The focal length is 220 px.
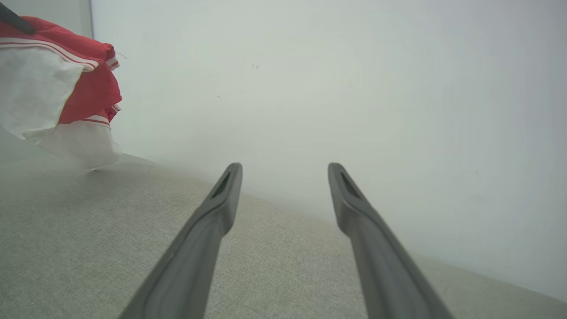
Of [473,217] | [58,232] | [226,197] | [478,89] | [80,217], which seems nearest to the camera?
[226,197]

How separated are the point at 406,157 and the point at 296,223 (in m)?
0.284

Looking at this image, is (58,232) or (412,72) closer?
(58,232)

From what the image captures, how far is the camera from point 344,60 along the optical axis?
0.466m

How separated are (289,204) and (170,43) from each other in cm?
58.3

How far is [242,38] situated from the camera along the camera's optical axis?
540 mm

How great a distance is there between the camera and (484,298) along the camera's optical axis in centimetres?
26.5

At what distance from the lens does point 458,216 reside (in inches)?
17.67

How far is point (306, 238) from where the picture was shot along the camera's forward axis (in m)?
0.329

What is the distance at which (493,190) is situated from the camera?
415 millimetres

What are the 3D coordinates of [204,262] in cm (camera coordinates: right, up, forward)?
(-2.5, -3.4, 6.9)

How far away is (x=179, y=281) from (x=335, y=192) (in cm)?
6.4

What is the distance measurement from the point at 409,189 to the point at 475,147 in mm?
149

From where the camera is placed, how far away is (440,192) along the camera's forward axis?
45.2cm

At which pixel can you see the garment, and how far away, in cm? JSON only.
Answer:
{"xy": [57, 88], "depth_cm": 25.6}

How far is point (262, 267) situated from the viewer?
26.0 cm

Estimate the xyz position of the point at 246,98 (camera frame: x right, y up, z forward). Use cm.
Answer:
(-9.3, 15.7, 57.4)

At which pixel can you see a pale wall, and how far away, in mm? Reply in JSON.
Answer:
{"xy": [355, 88], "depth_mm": 470}

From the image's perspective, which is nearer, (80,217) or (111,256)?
(111,256)
